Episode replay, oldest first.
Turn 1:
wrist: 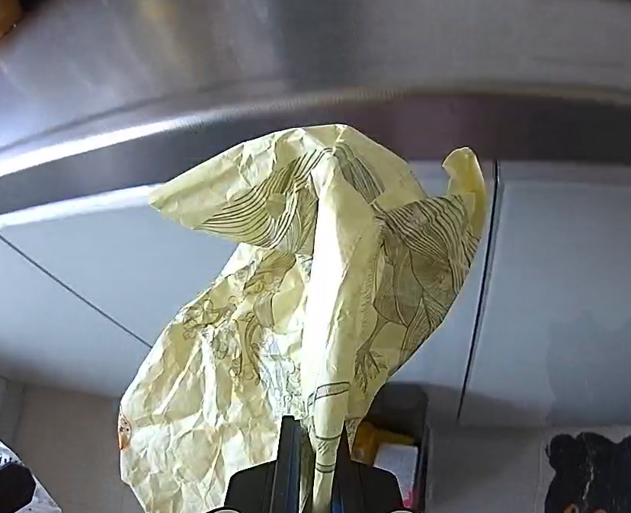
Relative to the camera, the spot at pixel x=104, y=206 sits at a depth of 11 in.
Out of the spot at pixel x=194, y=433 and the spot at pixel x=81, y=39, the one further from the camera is the spot at pixel x=81, y=39.
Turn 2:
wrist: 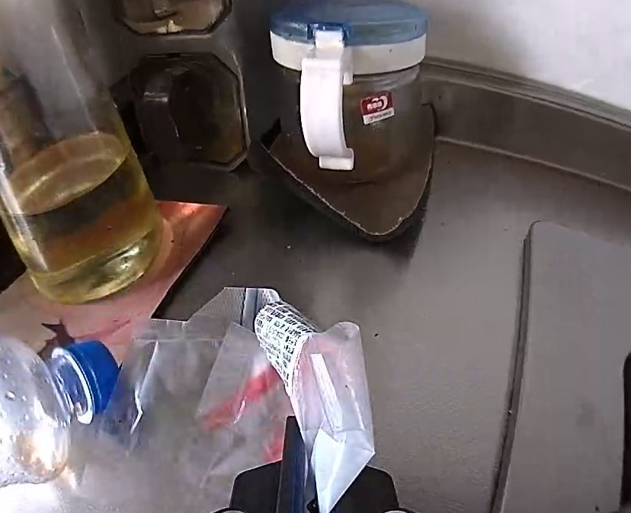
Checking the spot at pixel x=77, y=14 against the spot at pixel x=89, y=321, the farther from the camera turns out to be the spot at pixel x=89, y=321.
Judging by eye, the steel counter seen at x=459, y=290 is 9 in from the camera.
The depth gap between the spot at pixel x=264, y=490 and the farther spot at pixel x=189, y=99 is 7 in.
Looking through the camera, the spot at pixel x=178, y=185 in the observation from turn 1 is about 5 in away.
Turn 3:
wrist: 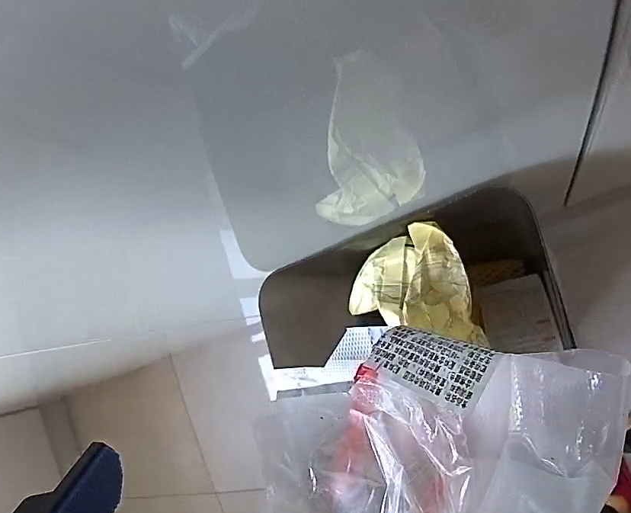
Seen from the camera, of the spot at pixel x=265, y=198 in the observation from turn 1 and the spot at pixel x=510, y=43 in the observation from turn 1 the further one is the spot at pixel x=510, y=43 in the observation from turn 1.
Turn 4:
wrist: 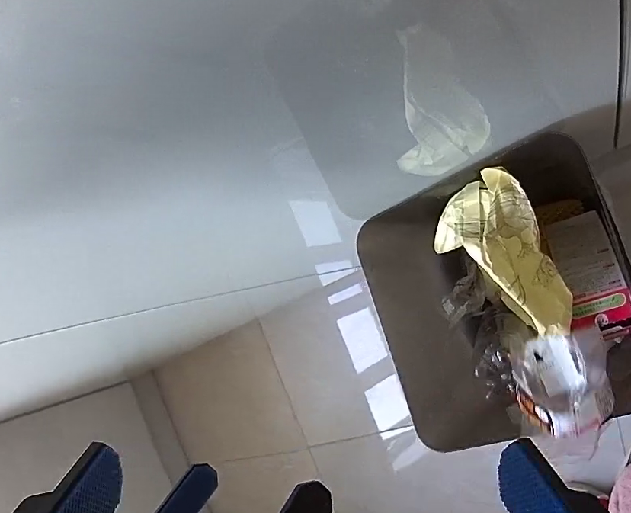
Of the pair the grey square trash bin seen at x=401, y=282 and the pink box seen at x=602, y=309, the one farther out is the grey square trash bin.
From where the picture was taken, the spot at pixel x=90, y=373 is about 25 in away.
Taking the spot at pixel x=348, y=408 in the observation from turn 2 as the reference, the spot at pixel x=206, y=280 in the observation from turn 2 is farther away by 5 in.
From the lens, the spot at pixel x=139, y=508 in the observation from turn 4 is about 40 in away.
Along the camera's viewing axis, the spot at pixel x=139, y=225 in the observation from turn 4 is 8 in out.
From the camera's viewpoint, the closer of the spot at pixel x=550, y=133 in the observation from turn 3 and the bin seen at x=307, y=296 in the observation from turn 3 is the spot at pixel x=550, y=133 in the observation from turn 3.
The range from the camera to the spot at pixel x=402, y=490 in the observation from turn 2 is 6 in.
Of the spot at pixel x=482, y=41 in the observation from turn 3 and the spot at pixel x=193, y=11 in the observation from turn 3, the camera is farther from the spot at pixel x=482, y=41 in the observation from turn 3.
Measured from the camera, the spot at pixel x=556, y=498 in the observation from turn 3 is 3 in away.
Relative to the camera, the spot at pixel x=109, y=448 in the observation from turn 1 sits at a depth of 39 in.
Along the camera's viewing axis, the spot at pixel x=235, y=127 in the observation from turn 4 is 6 in out.
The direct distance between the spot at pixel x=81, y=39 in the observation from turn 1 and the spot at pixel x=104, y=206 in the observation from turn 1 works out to 5 in.
